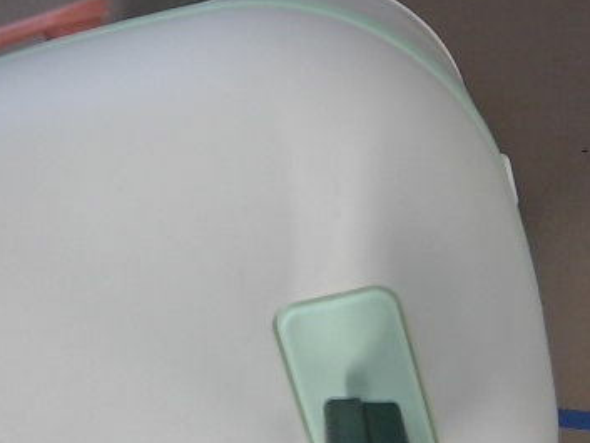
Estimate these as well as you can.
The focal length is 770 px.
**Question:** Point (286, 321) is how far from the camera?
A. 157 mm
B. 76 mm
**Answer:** A

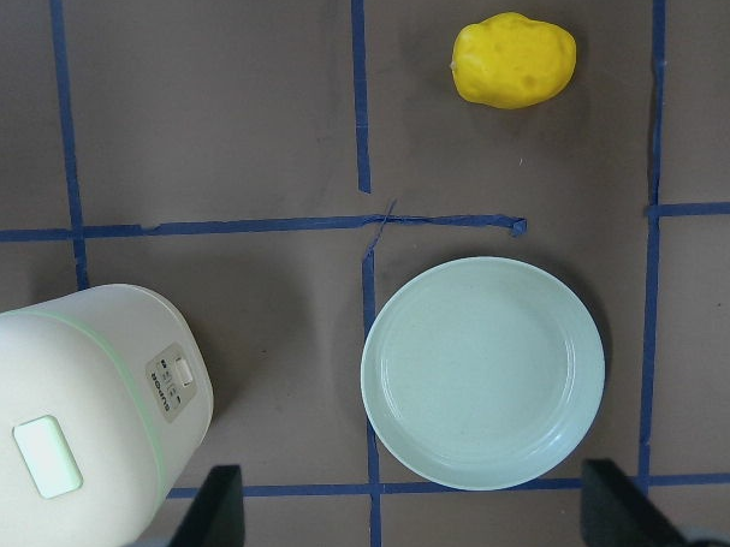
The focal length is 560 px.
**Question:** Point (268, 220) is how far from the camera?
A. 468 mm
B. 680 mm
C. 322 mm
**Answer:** A

